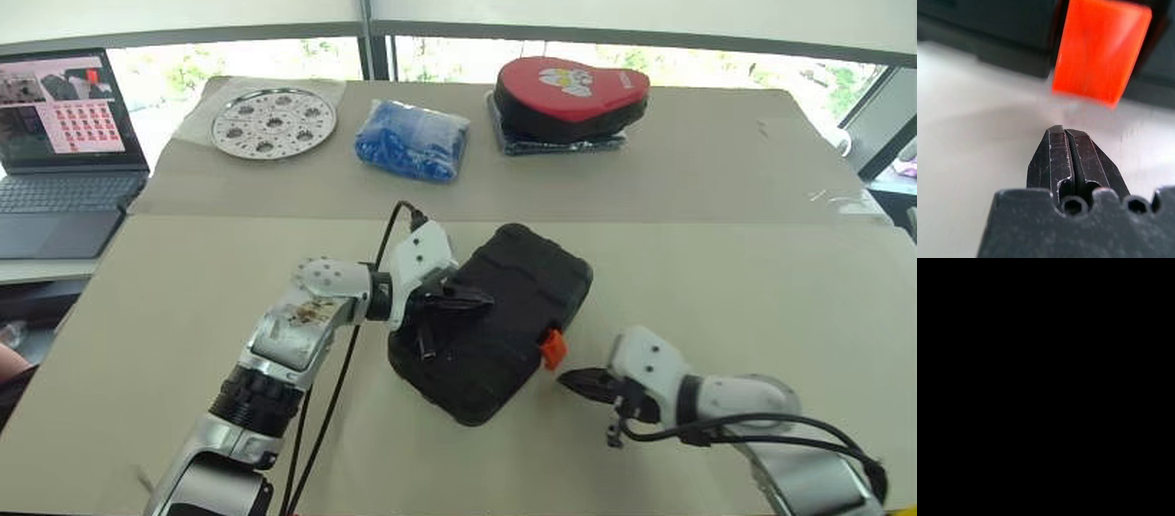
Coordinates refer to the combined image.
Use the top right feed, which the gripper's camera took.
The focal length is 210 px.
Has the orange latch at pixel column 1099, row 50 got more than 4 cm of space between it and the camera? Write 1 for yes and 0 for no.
1

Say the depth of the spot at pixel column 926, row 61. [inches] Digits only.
4.7

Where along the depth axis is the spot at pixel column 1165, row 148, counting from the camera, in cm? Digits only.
11.3

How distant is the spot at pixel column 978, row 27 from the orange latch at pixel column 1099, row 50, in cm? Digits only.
5.1

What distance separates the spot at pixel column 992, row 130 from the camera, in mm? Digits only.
107

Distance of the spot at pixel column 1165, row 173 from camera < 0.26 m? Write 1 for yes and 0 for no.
1

